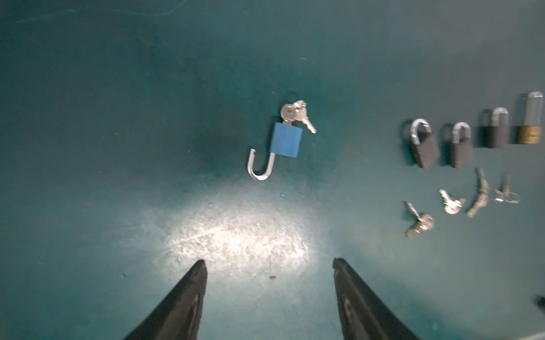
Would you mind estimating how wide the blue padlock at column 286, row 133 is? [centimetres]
2.4 centimetres
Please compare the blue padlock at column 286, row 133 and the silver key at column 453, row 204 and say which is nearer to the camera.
the blue padlock
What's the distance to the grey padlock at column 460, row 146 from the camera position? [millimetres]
234 millimetres
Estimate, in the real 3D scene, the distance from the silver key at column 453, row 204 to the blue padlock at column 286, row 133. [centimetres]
26.2 centimetres
